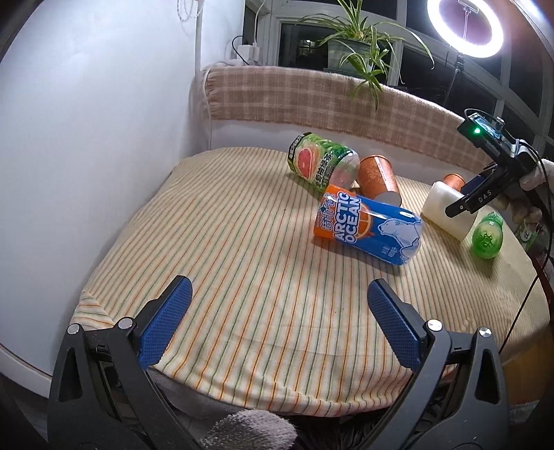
<question>Find the real distance, not the image one, between the spot at pixel (233, 222) and the blue can located at (367, 228). Answer in a sentence.</question>
<answer>The direct distance between the spot at pixel (233, 222) and the blue can located at (367, 228) works out to 6.3 inches.</answer>
<question>For the log: distance between the spot at pixel (410, 127) and the spot at pixel (376, 82)? Answer in a sentence.</question>
<answer>Measured point to point, the spot at pixel (410, 127) and the spot at pixel (376, 82) are 6.3 inches apart.</answer>
<question>Distance from the spot at pixel (243, 183) to the spot at pixel (252, 61)? Answer in a sentence.</question>
<answer>The distance of the spot at pixel (252, 61) from the spot at pixel (243, 183) is about 18.5 inches.</answer>
